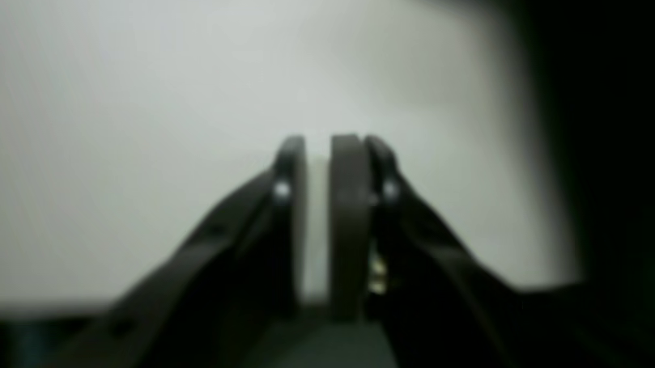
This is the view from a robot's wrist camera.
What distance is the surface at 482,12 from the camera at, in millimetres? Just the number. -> 115
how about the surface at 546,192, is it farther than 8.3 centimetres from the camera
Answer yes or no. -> yes
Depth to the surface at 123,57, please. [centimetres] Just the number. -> 11.5
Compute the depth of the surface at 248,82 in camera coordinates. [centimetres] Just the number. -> 11.6
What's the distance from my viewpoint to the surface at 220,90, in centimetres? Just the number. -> 11.6
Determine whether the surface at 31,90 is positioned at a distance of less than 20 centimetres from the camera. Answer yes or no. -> yes
